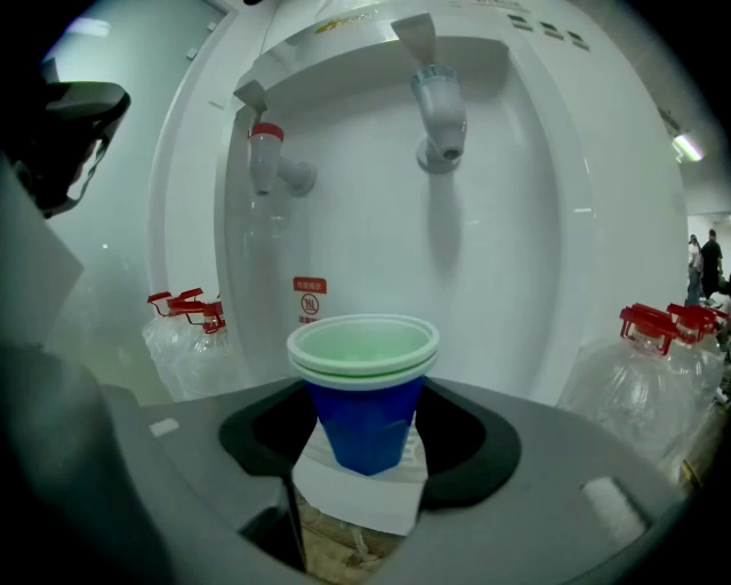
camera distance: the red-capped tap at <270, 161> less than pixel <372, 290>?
Yes.

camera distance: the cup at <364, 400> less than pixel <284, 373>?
Yes.

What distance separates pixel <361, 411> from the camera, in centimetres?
Roughly 6.7 centimetres.

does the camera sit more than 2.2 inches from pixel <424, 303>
Yes.

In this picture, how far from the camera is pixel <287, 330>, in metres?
Estimated at 0.162 metres.

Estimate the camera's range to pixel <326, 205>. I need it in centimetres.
It's 12.2 centimetres away.

